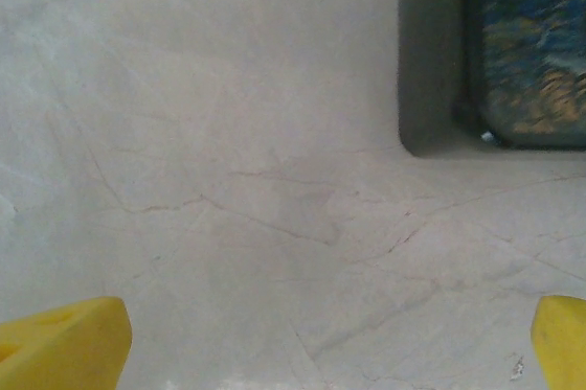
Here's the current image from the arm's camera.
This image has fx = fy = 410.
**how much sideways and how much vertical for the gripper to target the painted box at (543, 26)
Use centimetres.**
5.6 to the right, 5.8 up

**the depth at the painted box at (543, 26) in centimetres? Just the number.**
10.6

